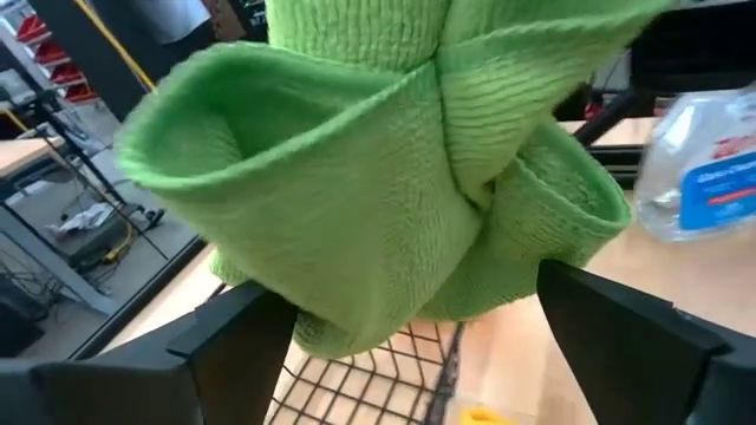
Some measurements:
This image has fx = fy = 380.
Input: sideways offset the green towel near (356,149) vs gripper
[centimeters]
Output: Close to 1.4 centimeters to the left.
